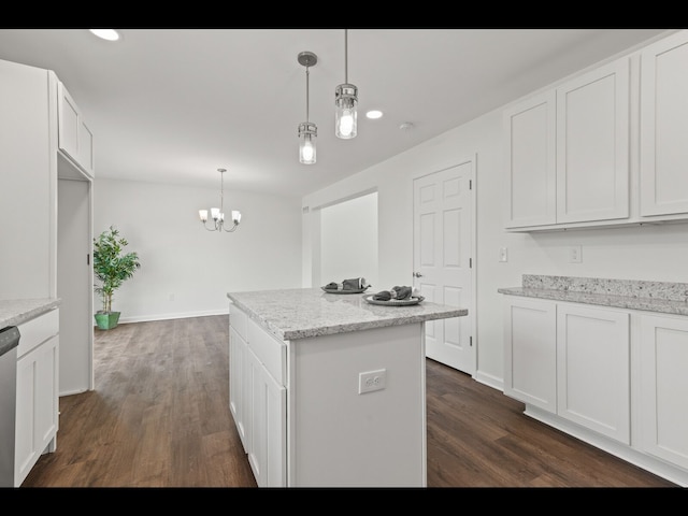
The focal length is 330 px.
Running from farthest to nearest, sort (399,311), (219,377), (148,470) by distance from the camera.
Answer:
1. (219,377)
2. (148,470)
3. (399,311)

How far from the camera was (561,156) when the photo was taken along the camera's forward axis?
214 centimetres

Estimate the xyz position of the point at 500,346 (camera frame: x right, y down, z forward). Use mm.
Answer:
(1323, 750, 2830)

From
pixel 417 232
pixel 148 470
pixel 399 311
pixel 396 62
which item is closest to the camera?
pixel 399 311

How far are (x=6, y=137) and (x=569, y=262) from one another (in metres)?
3.58

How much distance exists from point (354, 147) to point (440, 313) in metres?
2.89

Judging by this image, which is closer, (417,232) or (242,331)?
(242,331)

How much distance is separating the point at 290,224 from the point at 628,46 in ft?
19.2

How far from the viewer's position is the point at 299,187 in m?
6.12

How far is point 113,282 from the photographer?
200 inches

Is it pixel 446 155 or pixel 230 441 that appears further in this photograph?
pixel 446 155

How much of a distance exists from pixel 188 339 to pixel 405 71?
4119mm

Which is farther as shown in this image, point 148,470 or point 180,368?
point 180,368

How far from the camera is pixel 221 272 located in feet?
20.9

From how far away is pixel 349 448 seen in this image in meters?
1.29

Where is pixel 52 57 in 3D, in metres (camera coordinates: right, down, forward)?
(-1.84, -1.27, 2.11)

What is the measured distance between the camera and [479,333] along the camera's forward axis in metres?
3.04

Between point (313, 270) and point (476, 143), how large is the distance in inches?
172

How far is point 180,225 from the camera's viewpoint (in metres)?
6.00

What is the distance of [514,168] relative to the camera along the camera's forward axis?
8.02 feet

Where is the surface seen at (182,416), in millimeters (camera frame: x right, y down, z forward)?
(-1153, 1130, 2385)

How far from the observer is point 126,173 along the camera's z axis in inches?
200

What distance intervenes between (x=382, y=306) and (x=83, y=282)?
8.59 ft
